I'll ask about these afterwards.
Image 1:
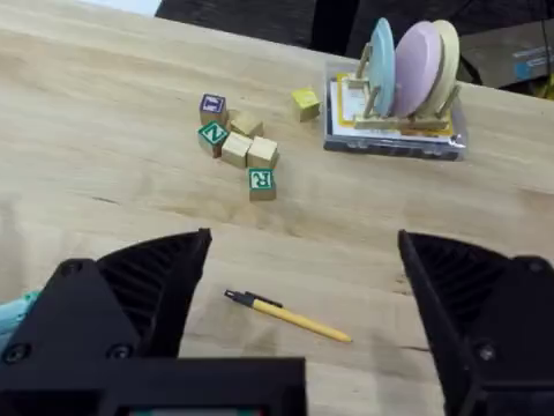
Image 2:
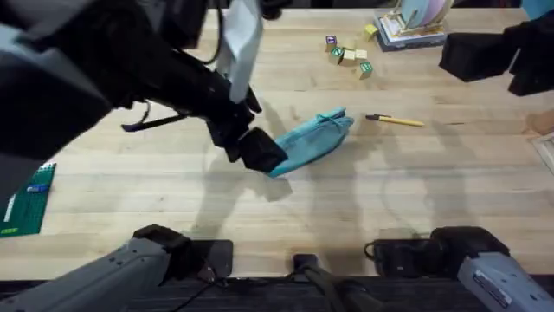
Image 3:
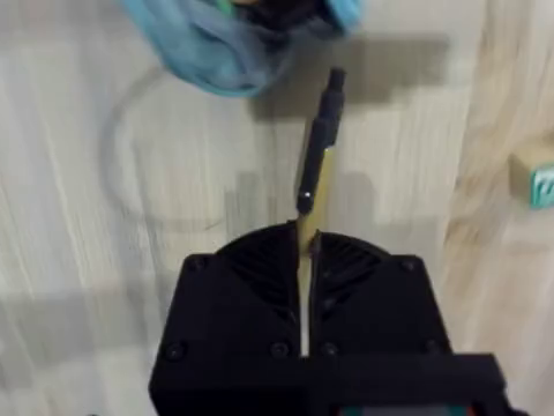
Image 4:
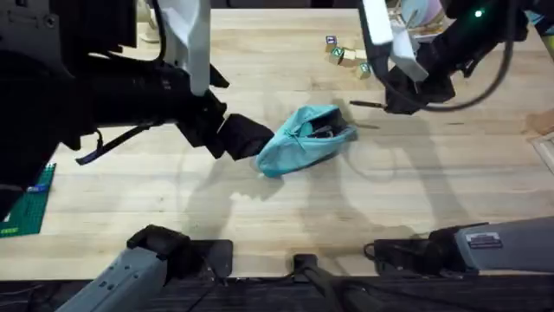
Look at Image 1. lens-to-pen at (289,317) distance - 46.2 centimeters
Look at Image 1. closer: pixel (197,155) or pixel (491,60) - pixel (197,155)
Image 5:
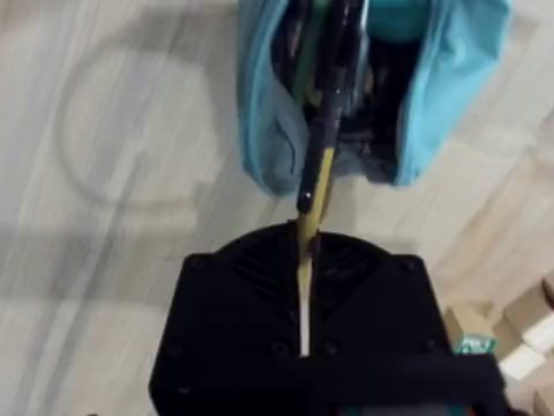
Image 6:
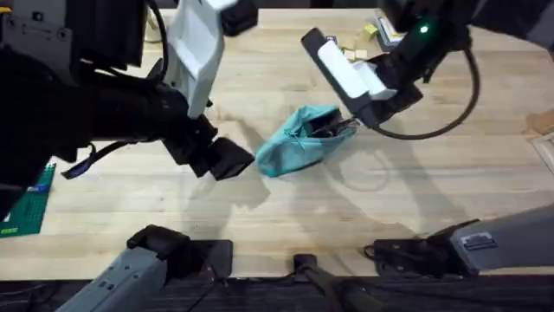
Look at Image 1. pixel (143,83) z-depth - 60.2 centimeters
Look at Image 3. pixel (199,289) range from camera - 15.5 centimeters
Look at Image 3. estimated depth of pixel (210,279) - 16.0 centimeters
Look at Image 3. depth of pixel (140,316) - 35.0 centimeters
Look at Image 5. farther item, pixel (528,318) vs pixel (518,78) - pixel (528,318)
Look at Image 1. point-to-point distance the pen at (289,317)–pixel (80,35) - 51.0 centimeters
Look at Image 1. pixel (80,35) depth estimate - 63.3 centimeters
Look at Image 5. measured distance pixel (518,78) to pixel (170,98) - 21.8 centimeters
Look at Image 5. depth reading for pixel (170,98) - 26.0 centimeters
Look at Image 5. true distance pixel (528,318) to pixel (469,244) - 7.7 centimeters
